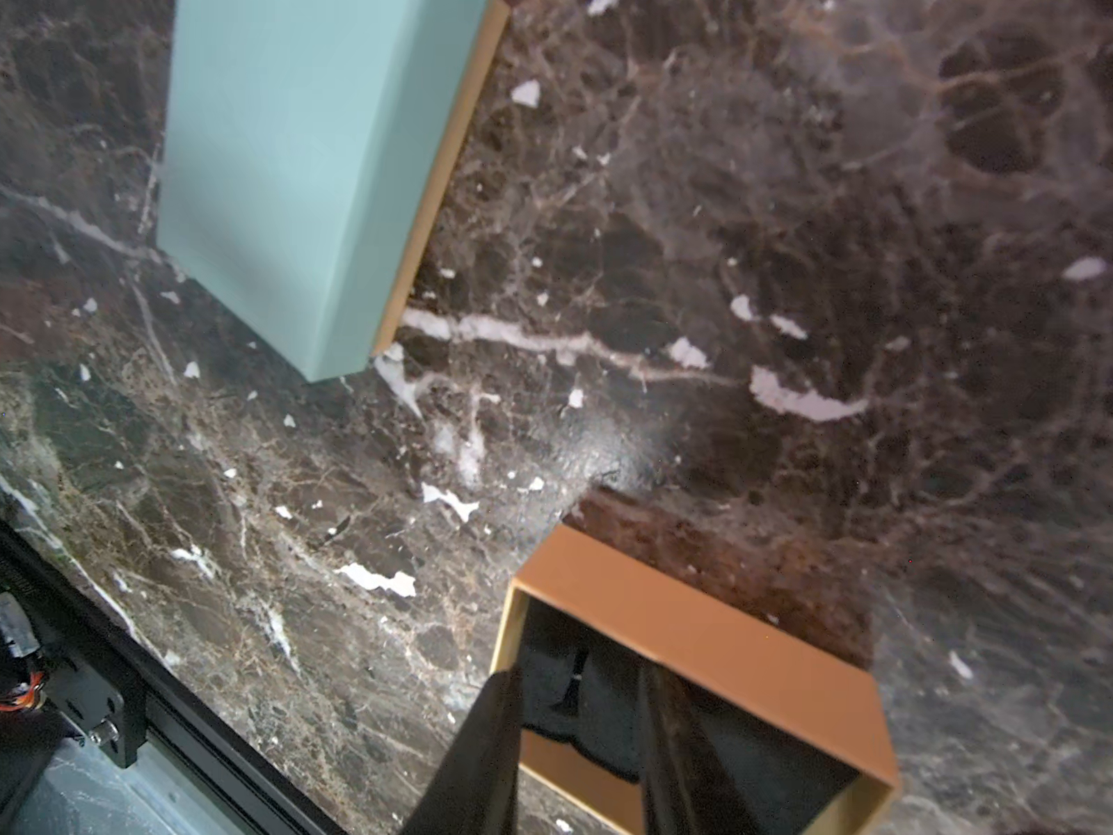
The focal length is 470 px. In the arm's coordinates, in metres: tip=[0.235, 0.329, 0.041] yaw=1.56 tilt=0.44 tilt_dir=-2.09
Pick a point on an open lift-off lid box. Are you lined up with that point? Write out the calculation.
Open lift-off lid box: at (693, 600)
Going straight down, the gripper lands at: (595, 656)
Offset right in the image ≈ 0.019 m
Offset up in the image ≈ 0.011 m
Image right, in the arm's axes = (cos(yaw), sin(yaw)) = (cos(1.56), sin(1.56)) = (0.011, 1.000)
Image up, in the arm's axes = (-sin(yaw), cos(yaw)) = (-1.000, 0.011)
Move = offset right · image right + offset up · image up = 0.019 · (0.011, 1.000) + 0.011 · (-1.000, 0.011) = (-0.011, 0.019) m
Target = tip + move = (0.235, 0.329) + (-0.011, 0.019) = (0.224, 0.348) m
Length of the move = √((-0.011)² + 0.019²) = 0.022 m
Lined up (within 0.02 m)? 0.022 ≥ 0.02, so no
